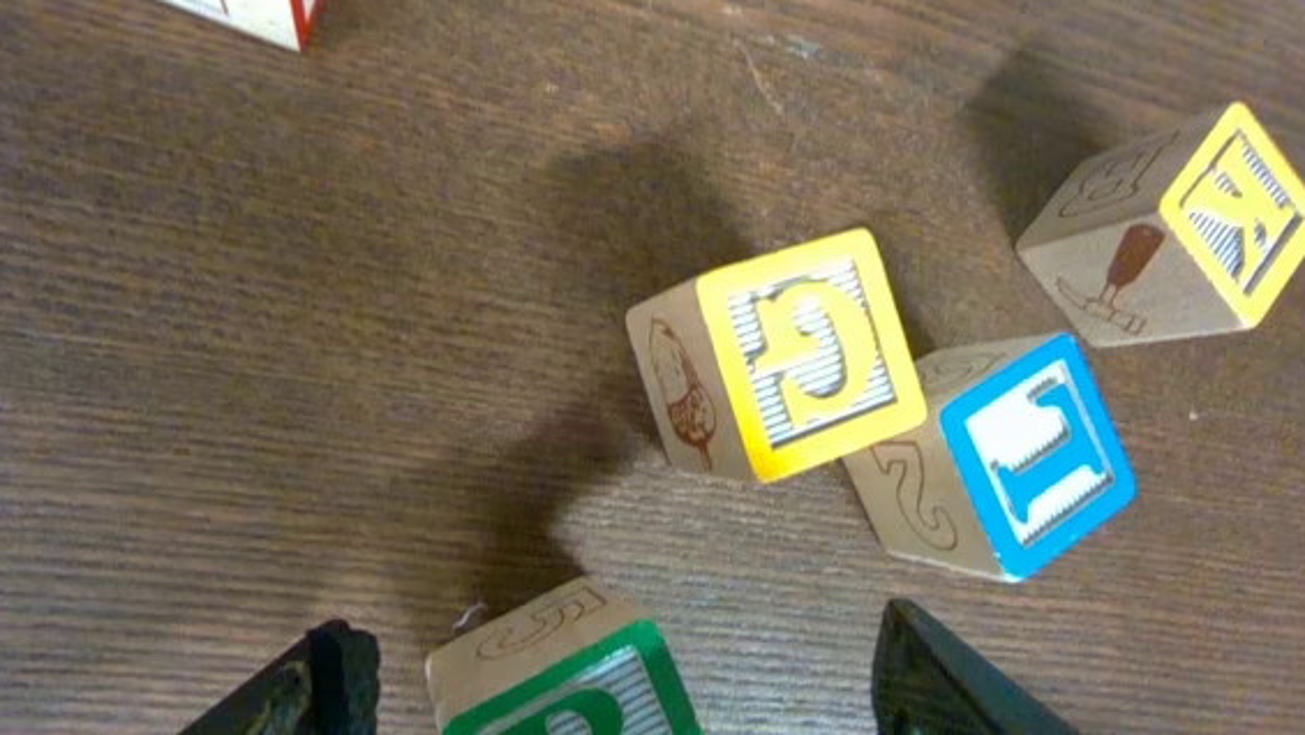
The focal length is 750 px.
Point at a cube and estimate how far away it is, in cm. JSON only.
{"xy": [1165, 243], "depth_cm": 13.2}
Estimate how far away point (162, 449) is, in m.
0.111
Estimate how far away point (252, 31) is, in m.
0.116
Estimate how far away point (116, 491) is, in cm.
10.9
